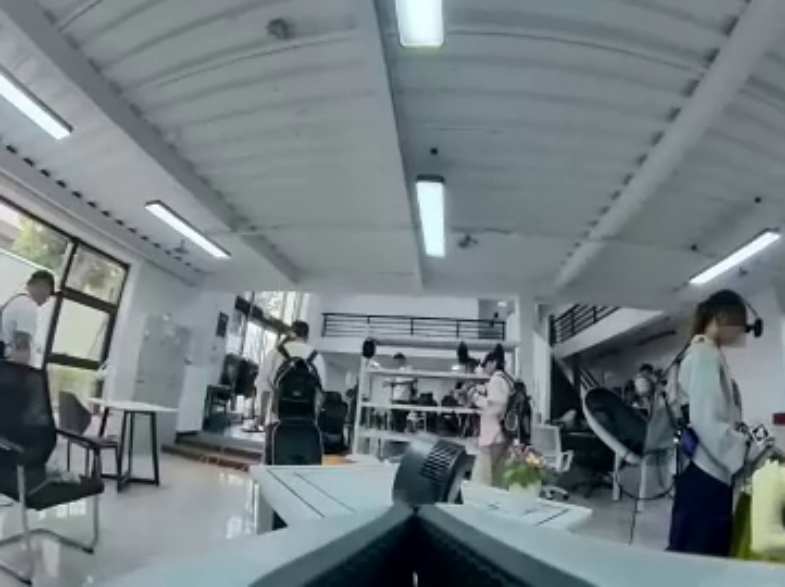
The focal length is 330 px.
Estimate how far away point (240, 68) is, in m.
1.50
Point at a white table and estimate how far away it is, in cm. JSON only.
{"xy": [335, 496], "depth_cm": 73.2}
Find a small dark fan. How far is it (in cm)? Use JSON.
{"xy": [431, 475], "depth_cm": 49.1}
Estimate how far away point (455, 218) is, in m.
3.11
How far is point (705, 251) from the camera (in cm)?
289.4
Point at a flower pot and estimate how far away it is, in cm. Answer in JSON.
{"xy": [527, 475], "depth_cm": 70.2}
